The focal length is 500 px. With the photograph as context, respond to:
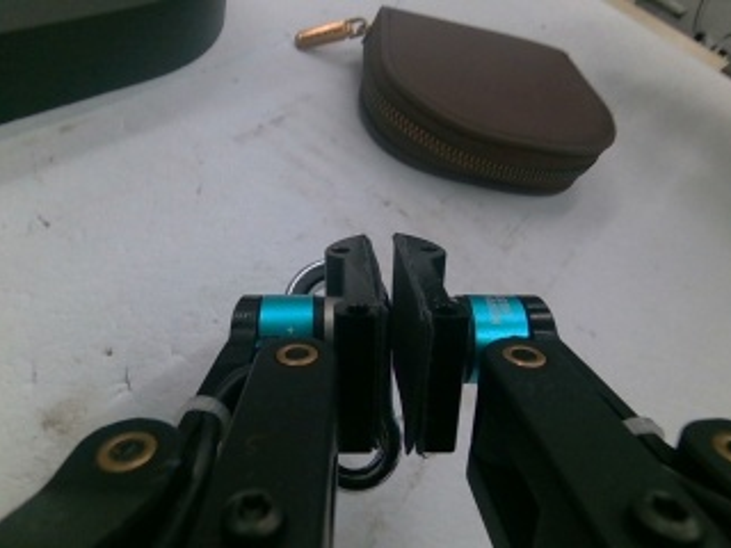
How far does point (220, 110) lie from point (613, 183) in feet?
0.610

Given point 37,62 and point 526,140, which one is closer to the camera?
point 37,62

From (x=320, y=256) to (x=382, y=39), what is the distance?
0.333ft

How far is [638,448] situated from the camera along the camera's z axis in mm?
57

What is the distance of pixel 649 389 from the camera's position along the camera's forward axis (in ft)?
0.570

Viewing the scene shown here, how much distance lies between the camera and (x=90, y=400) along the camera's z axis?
0.371ft

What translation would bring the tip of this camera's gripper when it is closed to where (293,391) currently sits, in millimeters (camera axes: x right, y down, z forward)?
(-12, 8, -49)

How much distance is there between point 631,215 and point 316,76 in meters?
0.157

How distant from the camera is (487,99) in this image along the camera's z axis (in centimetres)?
19.8

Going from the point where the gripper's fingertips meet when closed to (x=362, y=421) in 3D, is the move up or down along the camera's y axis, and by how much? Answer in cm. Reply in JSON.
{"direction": "down", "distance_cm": 1.9}

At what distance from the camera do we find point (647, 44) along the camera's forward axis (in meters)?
0.380

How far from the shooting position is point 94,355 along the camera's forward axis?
0.119 m

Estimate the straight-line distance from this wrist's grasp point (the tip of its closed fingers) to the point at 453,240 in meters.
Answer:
0.080

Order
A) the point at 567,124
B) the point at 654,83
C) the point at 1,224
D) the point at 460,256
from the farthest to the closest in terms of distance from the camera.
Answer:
the point at 654,83 > the point at 567,124 > the point at 460,256 > the point at 1,224

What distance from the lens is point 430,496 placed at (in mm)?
127

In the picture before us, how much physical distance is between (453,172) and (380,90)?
43 millimetres

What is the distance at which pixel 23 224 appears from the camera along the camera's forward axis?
0.437 ft

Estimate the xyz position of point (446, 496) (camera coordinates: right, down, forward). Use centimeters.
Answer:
(2.1, 5.7, 12.9)

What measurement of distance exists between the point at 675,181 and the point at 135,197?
26.1cm

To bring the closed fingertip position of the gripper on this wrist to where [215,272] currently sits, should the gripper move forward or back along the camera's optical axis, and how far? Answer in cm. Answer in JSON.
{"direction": "forward", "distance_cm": 3.1}

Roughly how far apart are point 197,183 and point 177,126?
0.029 metres

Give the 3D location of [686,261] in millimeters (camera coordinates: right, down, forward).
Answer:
(142, -6, 227)

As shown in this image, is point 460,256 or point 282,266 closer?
point 282,266

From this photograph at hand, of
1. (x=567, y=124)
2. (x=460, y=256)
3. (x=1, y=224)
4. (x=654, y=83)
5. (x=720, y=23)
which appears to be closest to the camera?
(x=1, y=224)

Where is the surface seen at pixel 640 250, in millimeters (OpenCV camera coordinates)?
(118, -10, 220)

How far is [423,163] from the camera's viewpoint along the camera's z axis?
204mm

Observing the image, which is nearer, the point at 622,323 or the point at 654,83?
the point at 622,323
